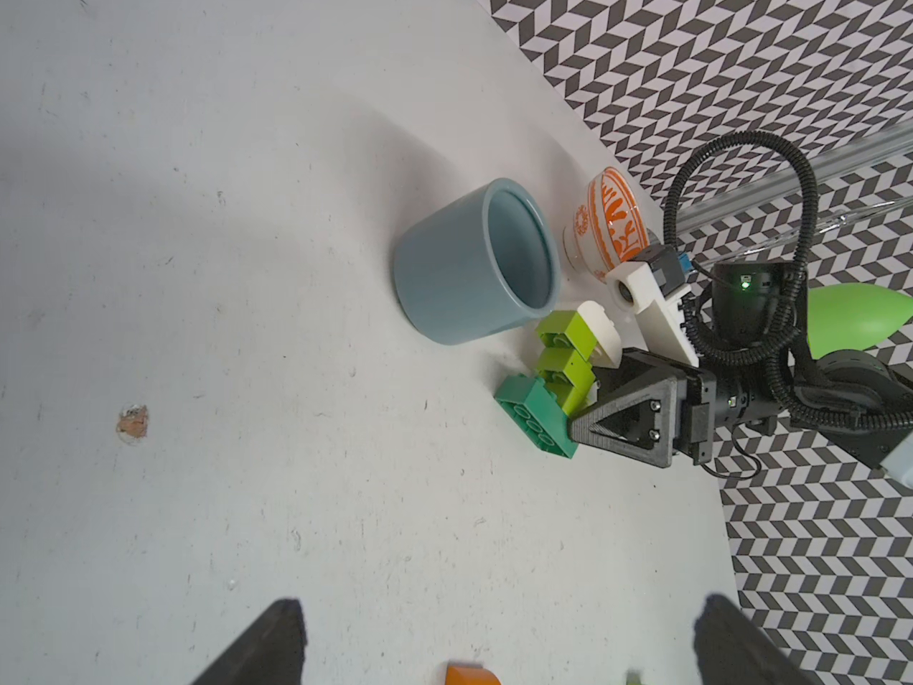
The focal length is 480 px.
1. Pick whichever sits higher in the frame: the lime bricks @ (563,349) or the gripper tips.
the lime bricks @ (563,349)
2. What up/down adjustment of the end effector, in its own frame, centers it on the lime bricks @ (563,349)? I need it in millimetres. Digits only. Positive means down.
84
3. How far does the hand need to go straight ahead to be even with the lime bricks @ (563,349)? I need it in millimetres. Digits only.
256
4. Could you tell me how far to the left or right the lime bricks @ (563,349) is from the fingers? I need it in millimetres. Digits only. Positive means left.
-65
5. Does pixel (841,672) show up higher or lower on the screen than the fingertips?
lower
